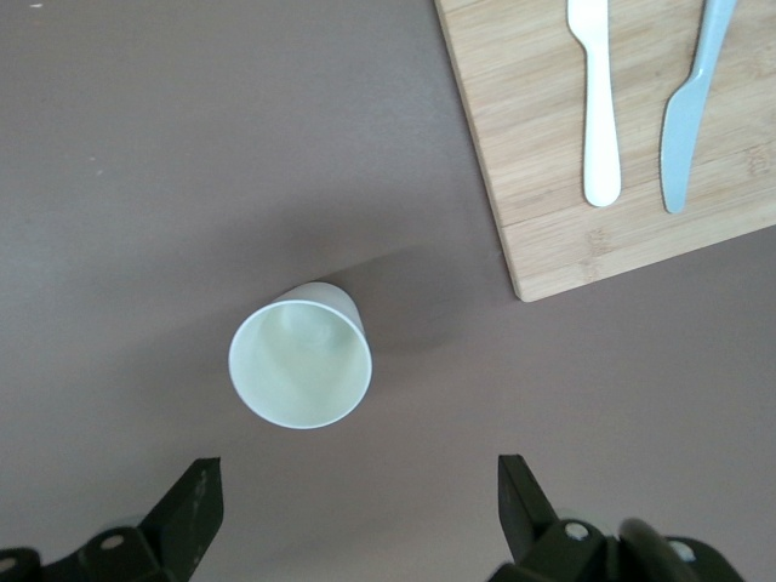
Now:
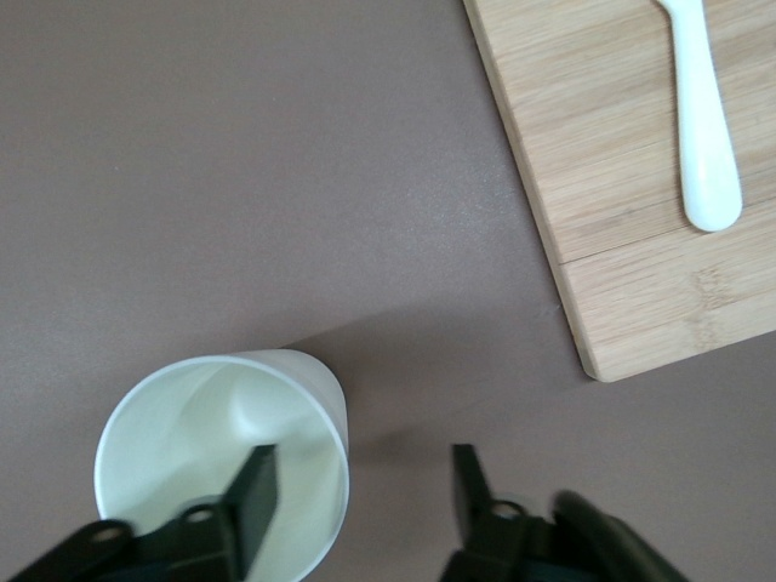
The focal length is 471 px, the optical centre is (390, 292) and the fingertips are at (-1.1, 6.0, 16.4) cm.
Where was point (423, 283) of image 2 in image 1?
[410, 236]
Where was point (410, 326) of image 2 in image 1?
[400, 265]
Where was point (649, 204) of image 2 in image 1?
[562, 186]
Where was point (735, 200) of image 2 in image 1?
[616, 186]
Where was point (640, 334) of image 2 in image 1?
[550, 271]
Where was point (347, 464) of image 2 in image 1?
[369, 354]
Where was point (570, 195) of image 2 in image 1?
[510, 180]
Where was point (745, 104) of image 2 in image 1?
[631, 117]
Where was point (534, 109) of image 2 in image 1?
[488, 119]
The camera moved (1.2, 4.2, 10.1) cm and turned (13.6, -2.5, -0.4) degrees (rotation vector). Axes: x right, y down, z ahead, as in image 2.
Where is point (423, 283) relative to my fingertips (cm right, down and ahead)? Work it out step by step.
Same point in image 1: (410, 236)
Lens distortion: small
With the camera's turn undone = (410, 236) rotated by (-13.6, 2.5, 0.4) degrees = (431, 349)
Shift in y = 349 - 283 = 66 px
Pixels from centre = 349 - 292 = 57 px
Depth = (focal length × move down - pixels from centre × move ahead) / shift = (471 × 4.2 - 57 × 10.1) / 66 = (1978.2 - 575.7) / 66 = 1402.5 / 66 = 21.2 cm
Right of the camera = (x - centre x) × depth / focal length = (423 - 390) × 21.2 / 471 = 1.5 cm
Down from the camera = (y - centre y) × depth / focal length = (283 - 292) × 21.2 / 471 = -0.4 cm
Offset = (right, down, depth) - fingertips = (1.5, -0.4, 21.2) - (-1.1, 6.0, 16.4) = (2.6, -6.4, 4.8) cm
Between the fingers? no
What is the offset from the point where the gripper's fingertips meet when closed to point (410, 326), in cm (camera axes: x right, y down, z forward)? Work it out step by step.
Same point in image 1: (400, 265)
Lens distortion: small
With the camera's turn undone = (400, 265) rotated by (-13.6, 2.5, 0.4) degrees = (421, 378)
Shift in y = 378 - 326 = 52 px
Pixels from centre = 378 - 292 = 86 px
Depth = (focal length × move down - pixels from centre × move ahead) / shift = (471 × 4.2 - 86 × 10.1) / 52 = (1978.2 - 868.6) / 52 = 1109.6 / 52 = 21.3 cm
Right of the camera = (x - centre x) × depth / focal length = (410 - 390) × 21.3 / 471 = 0.9 cm
Down from the camera = (y - centre y) × depth / focal length = (326 - 292) × 21.3 / 471 = 1.5 cm
Offset = (right, down, depth) - fingertips = (0.9, 1.5, 21.3) - (-1.1, 6.0, 16.4) = (2.0, -4.5, 4.9) cm
Between the fingers? no
